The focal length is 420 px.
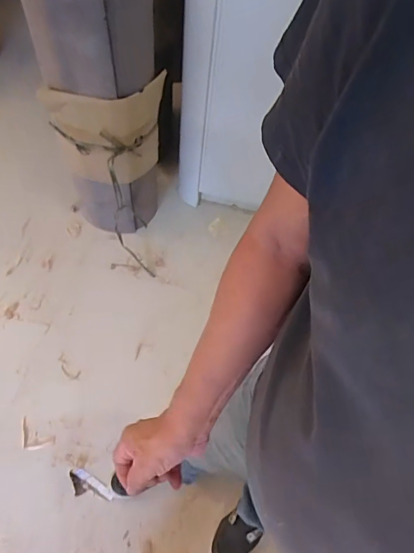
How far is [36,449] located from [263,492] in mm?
1103

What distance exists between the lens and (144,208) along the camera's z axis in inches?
63.71

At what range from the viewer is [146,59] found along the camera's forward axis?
113.8cm

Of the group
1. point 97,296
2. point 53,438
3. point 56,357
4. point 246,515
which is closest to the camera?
point 246,515

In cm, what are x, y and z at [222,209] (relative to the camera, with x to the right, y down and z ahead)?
(6.3, -28.1, 176.6)

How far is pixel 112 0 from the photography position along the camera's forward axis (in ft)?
3.053

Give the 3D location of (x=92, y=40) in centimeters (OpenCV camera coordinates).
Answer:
(-27.2, -56.0, 99.5)

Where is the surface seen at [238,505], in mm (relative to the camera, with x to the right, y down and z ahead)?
(83, 614, 1118)

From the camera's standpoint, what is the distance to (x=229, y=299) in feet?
1.311

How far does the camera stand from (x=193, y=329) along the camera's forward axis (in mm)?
1493

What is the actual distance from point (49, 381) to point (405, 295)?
1.312 meters

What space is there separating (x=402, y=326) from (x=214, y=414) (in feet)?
1.029

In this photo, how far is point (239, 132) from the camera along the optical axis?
1.562m

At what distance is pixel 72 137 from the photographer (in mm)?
1265

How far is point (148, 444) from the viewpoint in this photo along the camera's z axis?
45.1cm

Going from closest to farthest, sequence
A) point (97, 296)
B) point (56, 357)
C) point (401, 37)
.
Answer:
point (401, 37)
point (56, 357)
point (97, 296)

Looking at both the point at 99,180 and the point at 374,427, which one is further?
the point at 99,180

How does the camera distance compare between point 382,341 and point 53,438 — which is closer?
point 382,341

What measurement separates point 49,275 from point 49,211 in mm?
273

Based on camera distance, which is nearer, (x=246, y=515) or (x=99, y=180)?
(x=246, y=515)

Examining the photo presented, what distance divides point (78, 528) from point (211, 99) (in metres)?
1.343

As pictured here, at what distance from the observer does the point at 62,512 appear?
3.684 feet
